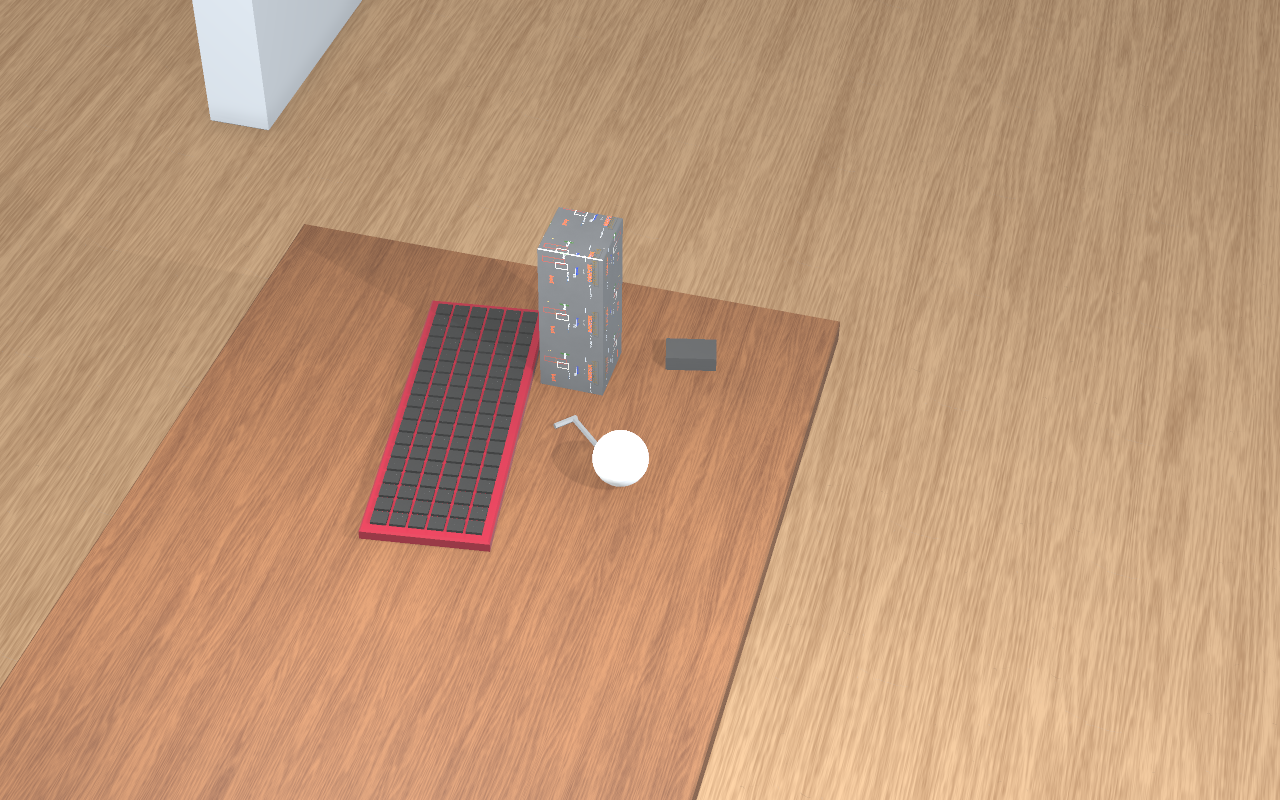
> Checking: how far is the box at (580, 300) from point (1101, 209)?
Approximately 5.3 feet.
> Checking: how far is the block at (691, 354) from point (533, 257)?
Approximately 3.9 feet.
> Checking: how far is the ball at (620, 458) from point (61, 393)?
Approximately 4.4 feet.
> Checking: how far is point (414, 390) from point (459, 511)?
Approximately 0.6 feet.
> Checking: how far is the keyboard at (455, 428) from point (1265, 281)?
Approximately 5.7 feet.
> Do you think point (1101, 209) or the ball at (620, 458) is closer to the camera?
The closer one is the ball at (620, 458).
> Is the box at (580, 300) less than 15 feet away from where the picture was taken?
Yep
